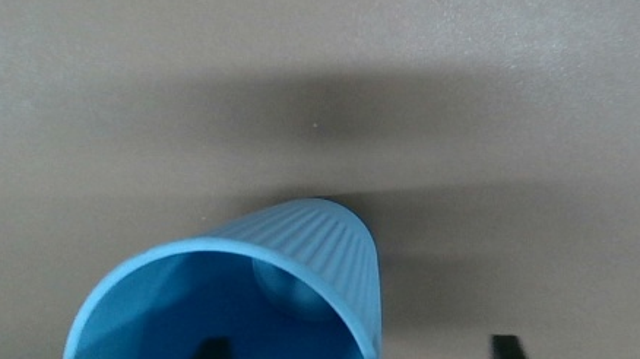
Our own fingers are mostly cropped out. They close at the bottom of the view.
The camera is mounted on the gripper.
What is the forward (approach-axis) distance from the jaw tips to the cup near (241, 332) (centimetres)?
5.8 centimetres.
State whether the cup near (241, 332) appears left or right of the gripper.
Left.
